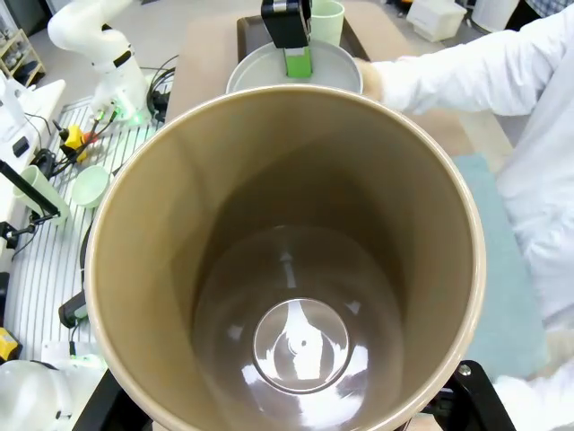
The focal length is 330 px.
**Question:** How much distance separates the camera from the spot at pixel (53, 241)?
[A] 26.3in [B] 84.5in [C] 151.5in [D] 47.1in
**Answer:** [A]

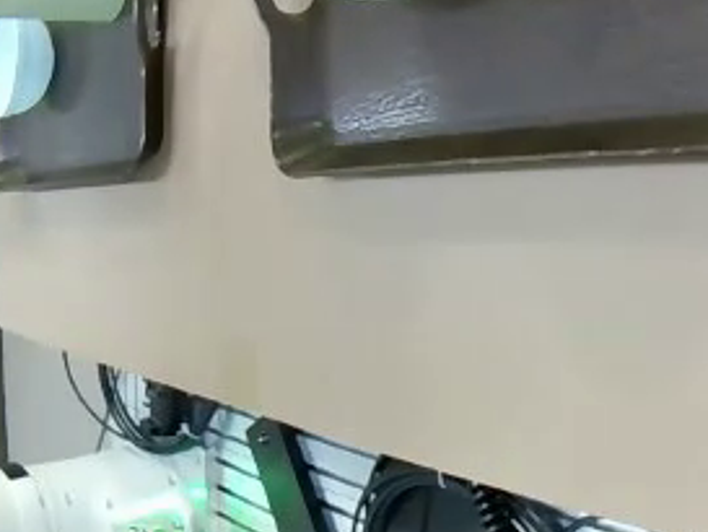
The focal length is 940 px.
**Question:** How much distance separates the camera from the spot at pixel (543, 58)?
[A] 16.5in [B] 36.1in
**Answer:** [A]

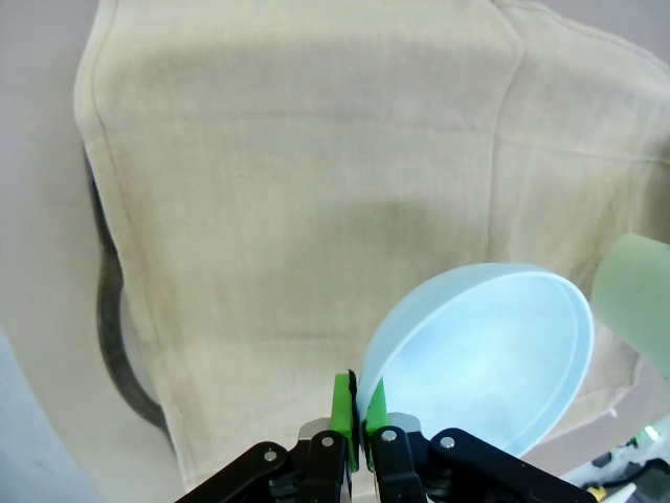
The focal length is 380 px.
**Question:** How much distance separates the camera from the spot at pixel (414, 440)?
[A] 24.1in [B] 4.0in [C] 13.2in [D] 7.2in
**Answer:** [B]

